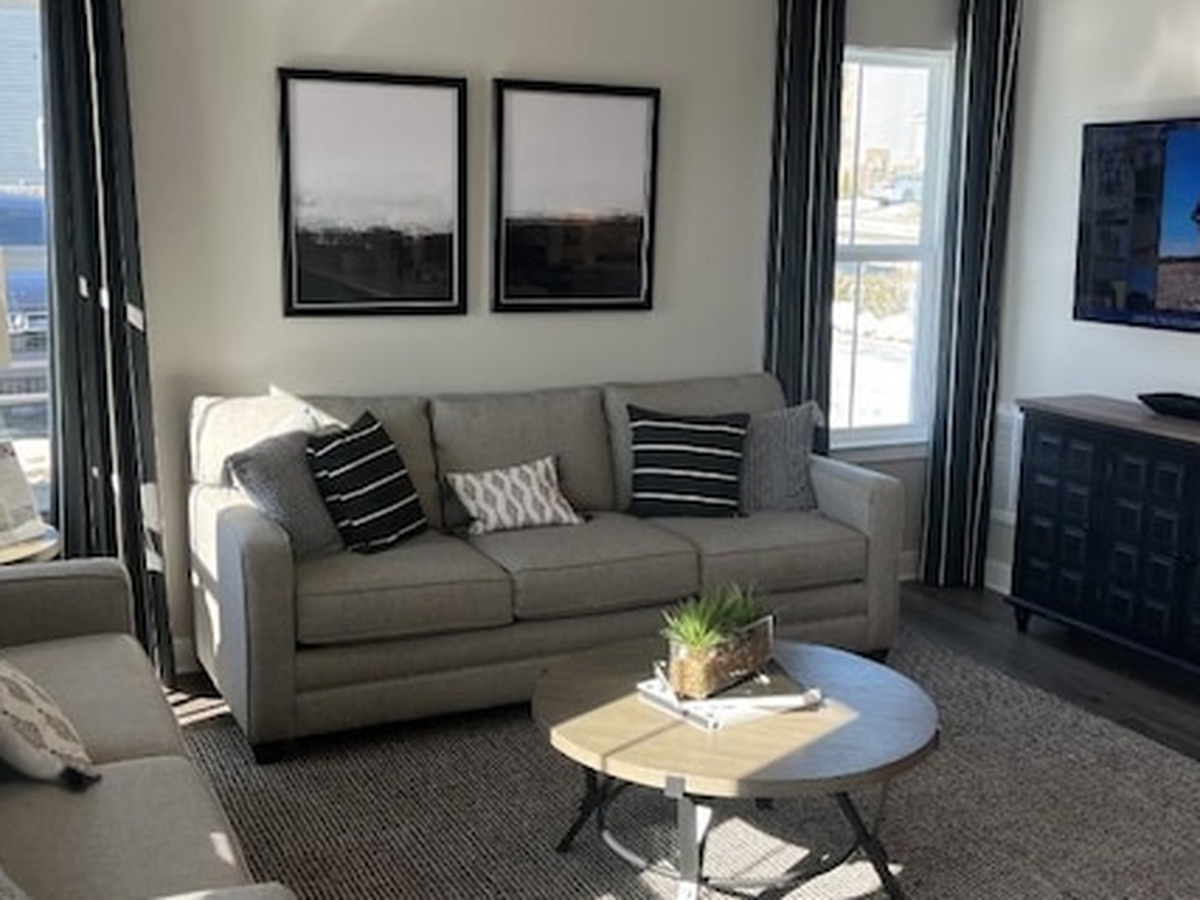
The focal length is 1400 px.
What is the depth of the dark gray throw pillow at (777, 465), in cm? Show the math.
Endpoints: (786, 406), (778, 511)
True span ≈ 36.1 cm
Span in the image = √((786 − 778)² + (511 − 406)²) = 105 px
Distance from the camera = focal length × true span ÷ span in the image = 1400 × 36.1 ÷ 105 = 481.3 cm
